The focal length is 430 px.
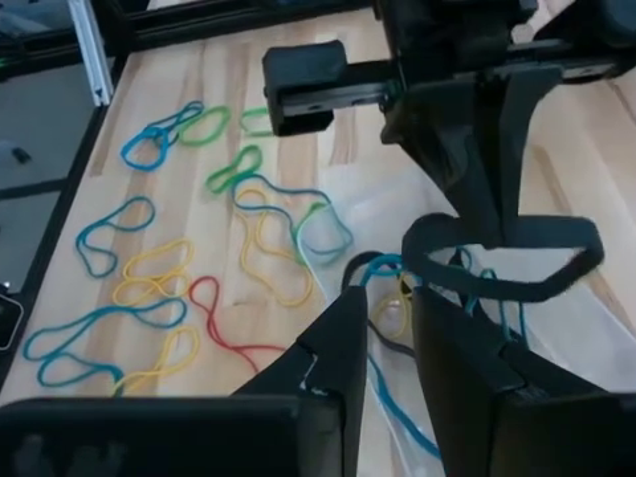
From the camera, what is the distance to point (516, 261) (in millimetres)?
334

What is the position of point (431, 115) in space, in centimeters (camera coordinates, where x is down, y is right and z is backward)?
(-5.3, 4.9, -18.1)

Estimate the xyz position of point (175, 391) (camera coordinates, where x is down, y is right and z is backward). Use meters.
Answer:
(0.118, -0.109, -0.344)

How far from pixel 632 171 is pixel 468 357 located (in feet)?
1.271

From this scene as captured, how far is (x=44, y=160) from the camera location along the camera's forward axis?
6.342 ft

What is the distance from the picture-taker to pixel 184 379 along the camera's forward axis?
348 millimetres

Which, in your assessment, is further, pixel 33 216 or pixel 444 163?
pixel 33 216

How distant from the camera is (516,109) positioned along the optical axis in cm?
18.1

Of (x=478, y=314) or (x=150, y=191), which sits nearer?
(x=478, y=314)

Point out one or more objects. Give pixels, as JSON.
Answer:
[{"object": "black rubber band", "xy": [505, 245]}]

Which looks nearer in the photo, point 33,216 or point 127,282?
point 127,282

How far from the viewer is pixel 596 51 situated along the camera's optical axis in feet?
0.637

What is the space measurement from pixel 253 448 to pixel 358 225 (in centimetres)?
35.8

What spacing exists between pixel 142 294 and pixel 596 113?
1.519ft

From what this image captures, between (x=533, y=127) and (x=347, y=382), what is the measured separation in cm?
42.1

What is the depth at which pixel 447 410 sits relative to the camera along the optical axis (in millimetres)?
81

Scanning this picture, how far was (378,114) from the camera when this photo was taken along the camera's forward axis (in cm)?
46.2

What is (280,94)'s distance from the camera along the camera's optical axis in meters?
0.174
